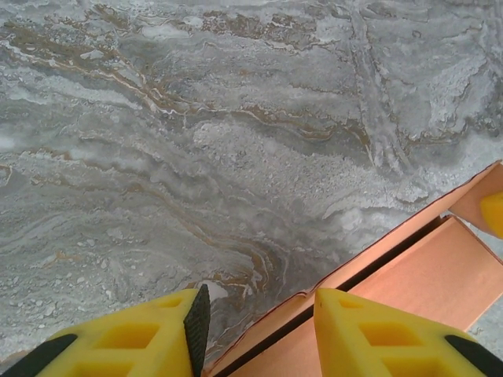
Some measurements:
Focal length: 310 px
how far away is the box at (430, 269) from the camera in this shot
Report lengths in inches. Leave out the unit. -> 5.6
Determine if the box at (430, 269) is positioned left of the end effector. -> no
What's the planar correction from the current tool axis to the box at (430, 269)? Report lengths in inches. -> right by 3.2, then down by 0.9
